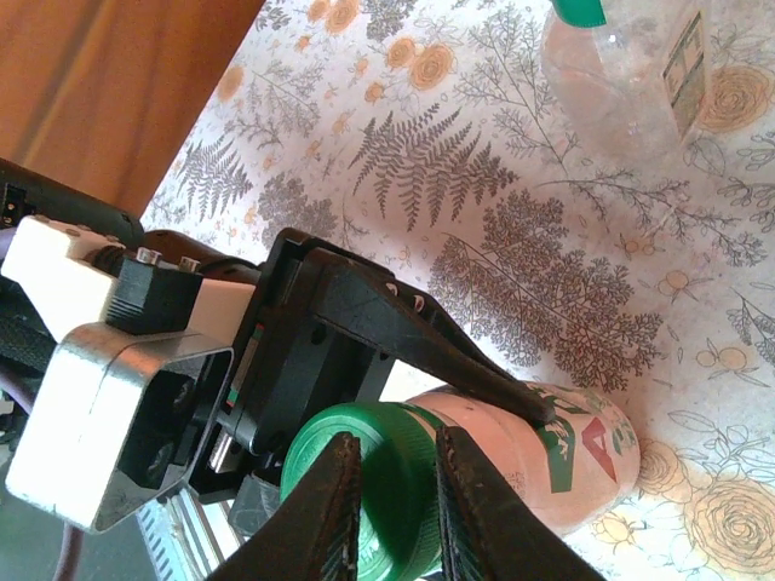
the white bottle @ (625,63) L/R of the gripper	Right.
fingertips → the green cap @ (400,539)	16 mm.
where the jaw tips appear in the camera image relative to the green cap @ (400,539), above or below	Above.
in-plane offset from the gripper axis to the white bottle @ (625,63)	98 mm to the right; 70 mm up.
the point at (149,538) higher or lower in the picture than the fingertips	Lower.
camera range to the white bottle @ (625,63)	198 mm.
